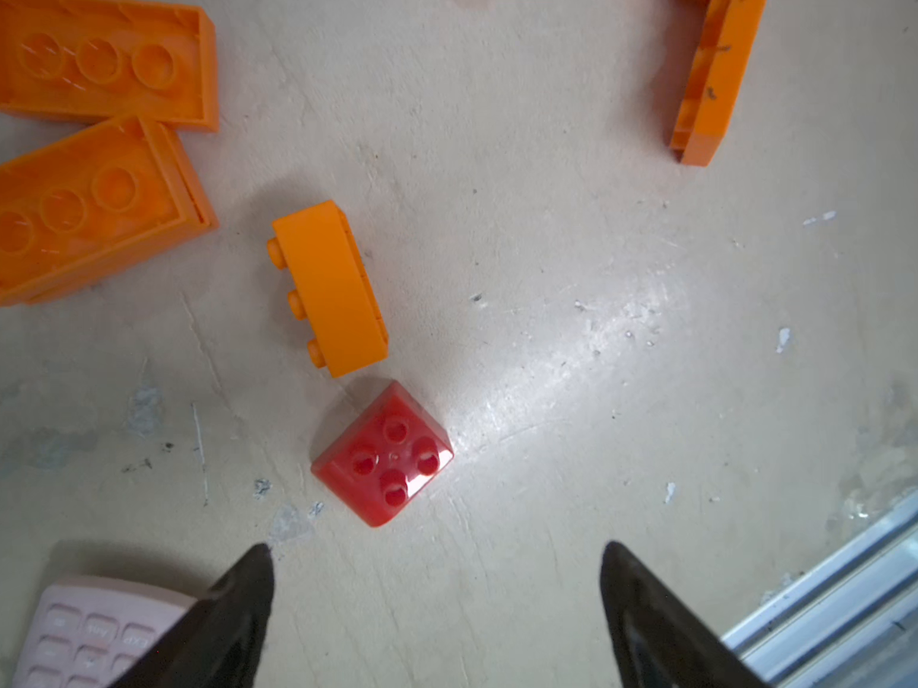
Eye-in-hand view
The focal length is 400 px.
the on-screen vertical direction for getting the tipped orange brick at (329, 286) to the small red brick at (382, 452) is down
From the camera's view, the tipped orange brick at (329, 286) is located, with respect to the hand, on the left.
